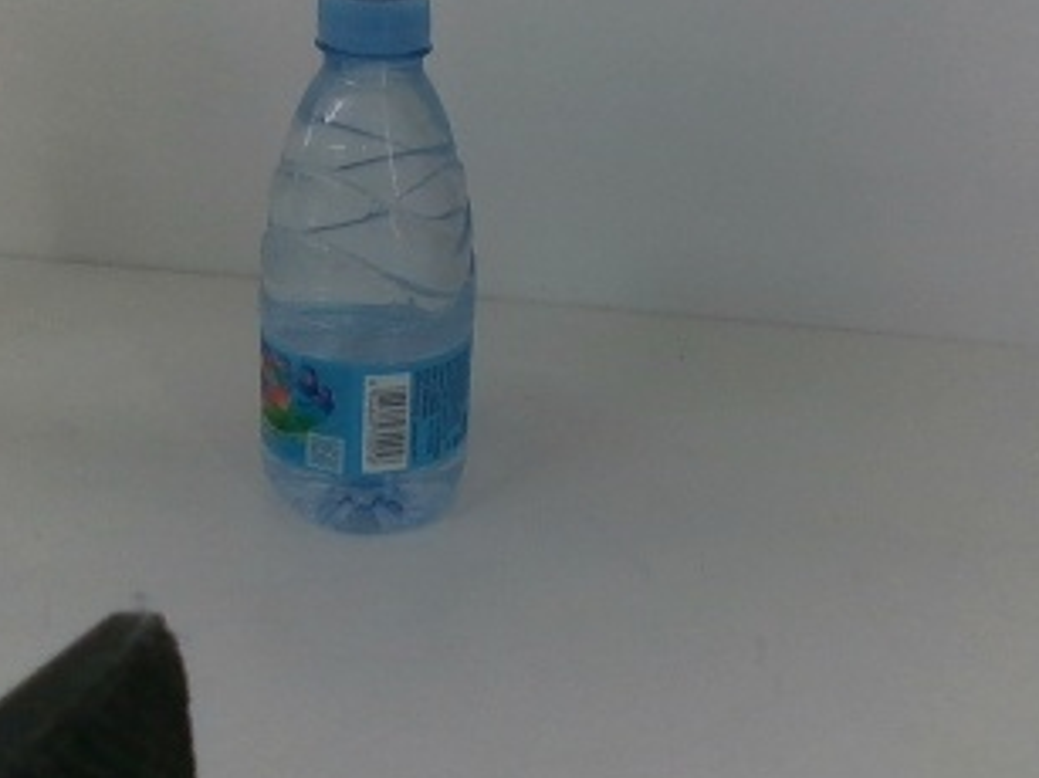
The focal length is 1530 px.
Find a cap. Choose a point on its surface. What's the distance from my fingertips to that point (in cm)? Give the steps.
Where the fingertips would meet: at (663, 726), depth ≈ 11.9 cm
Cap: at (370, 15), depth ≈ 42.3 cm
Ahead = object depth − fingertip depth = 42.3 − 11.9 = 30.4 cm
Right of the fingertips ≈ -6.4 cm
Down from the fingertips ≈ -11.5 cm
Total distance = √(ahead² + right² + down²) = √(30.4² + (-6.4)² + (-11.5)²) = 33.1 cm
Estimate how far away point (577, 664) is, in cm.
43.2
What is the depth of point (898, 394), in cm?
61.3
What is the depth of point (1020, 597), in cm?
49.0
